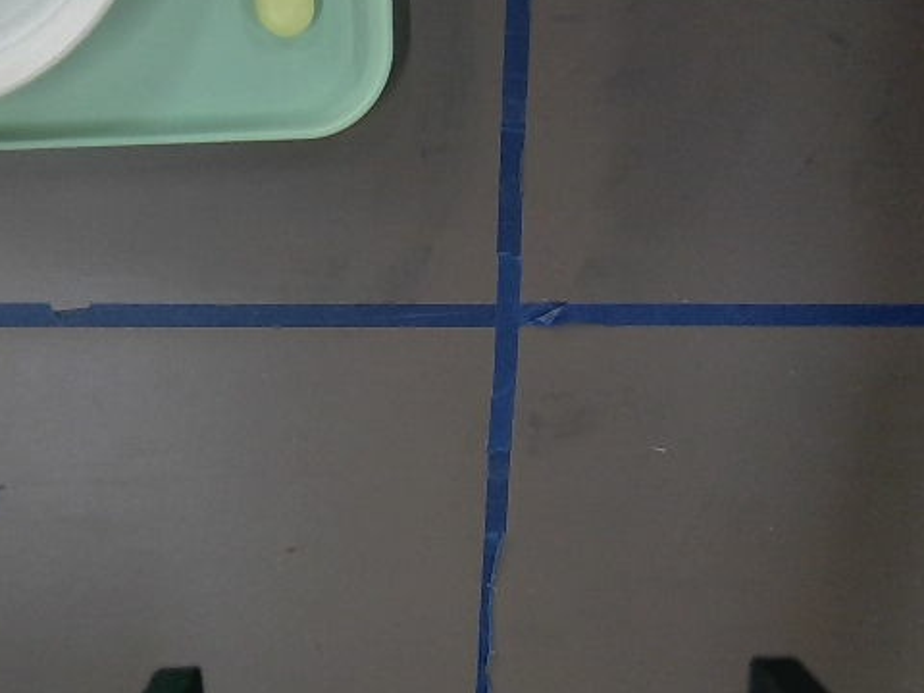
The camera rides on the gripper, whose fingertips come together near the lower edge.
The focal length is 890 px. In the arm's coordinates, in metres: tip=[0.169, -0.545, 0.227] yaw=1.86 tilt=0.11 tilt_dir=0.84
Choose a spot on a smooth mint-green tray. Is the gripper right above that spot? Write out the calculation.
Smooth mint-green tray: pixel (179, 68)
Going straight down, the gripper lands at: (404, 391)
Gap right in the image: about -0.083 m
Gap up in the image: about 0.134 m
Image right, in the arm's axes = (cos(yaw), sin(yaw)) = (cos(1.86), sin(1.86)) = (-0.285, 0.958)
Image up, in the arm's axes = (-sin(yaw), cos(yaw)) = (-0.958, -0.285)
Move = gap right * image right + gap up * image up = -0.083 * (-0.285, 0.958) + 0.134 * (-0.958, -0.285) = (-0.105, -0.118) m
Target = tip + move = (0.169, -0.545) + (-0.105, -0.118) = (0.064, -0.663) m
Length of the move = sqrt((-0.105)^2 + (-0.118)^2) = 0.158 m
Lined up (within 0.02 m)? 0.158 >= 0.02, so no
